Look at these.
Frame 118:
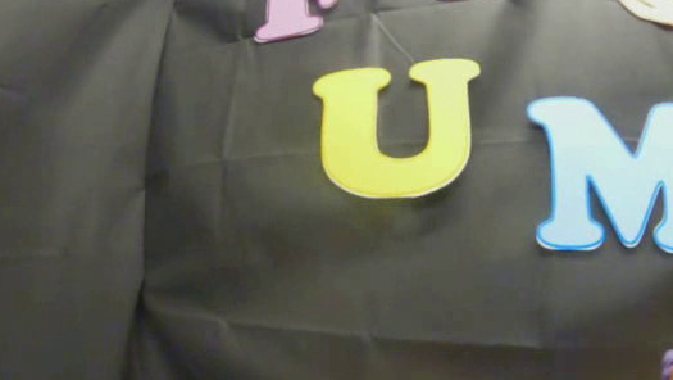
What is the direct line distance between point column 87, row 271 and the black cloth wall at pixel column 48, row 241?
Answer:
roughly 0.149 m
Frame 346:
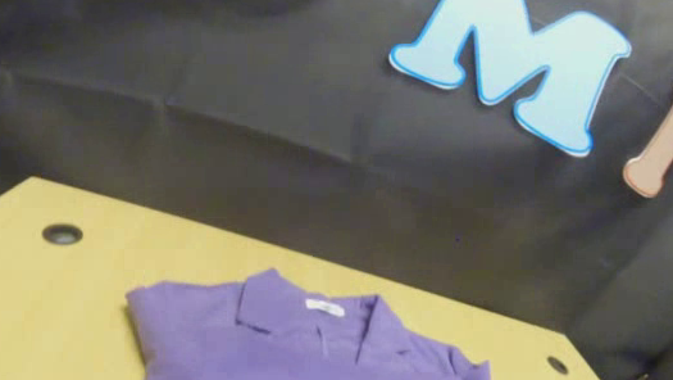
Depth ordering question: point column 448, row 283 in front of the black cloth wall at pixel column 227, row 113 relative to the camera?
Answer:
no
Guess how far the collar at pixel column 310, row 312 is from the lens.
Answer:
roughly 0.525 m
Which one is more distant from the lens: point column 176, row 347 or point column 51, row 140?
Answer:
point column 51, row 140
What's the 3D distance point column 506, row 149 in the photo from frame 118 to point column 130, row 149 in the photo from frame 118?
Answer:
roughly 0.965 m
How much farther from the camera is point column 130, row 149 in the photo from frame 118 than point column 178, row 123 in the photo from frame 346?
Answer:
0.435 m
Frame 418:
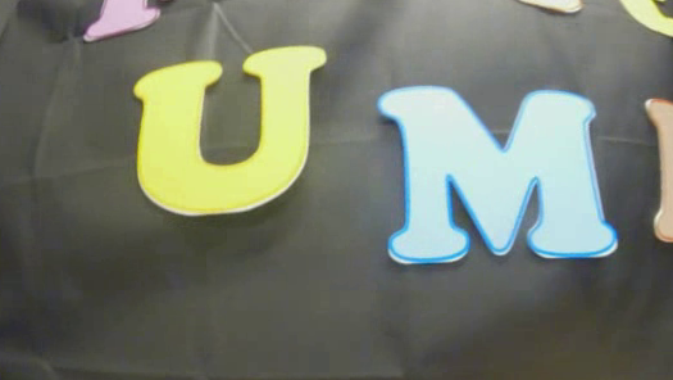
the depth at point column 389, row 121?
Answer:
roughly 0.659 m
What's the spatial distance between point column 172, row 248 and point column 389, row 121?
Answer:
roughly 0.419 m
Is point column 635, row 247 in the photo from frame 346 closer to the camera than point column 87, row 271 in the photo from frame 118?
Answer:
yes
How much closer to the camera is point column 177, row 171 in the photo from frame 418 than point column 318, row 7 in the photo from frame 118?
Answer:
0.319 m
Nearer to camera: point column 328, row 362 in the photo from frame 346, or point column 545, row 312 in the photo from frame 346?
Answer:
point column 328, row 362 in the photo from frame 346
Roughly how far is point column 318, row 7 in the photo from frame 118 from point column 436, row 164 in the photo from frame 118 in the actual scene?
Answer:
roughly 0.576 m
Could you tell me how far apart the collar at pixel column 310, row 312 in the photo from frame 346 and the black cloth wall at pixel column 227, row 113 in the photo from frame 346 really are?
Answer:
roughly 0.377 m
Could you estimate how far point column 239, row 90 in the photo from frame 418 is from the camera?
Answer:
roughly 0.695 m
